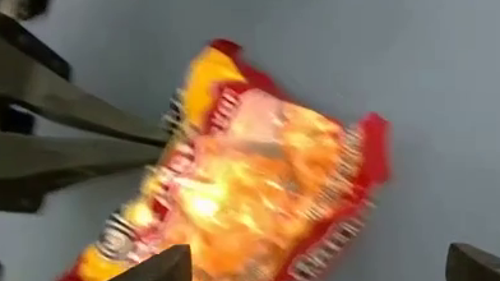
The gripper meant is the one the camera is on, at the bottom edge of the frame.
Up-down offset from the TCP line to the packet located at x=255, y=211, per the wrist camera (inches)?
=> Up 0.3 inches
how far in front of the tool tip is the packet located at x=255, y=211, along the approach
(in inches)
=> 0.7 inches
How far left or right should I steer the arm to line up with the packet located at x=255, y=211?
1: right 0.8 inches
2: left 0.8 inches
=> 2: left 0.8 inches
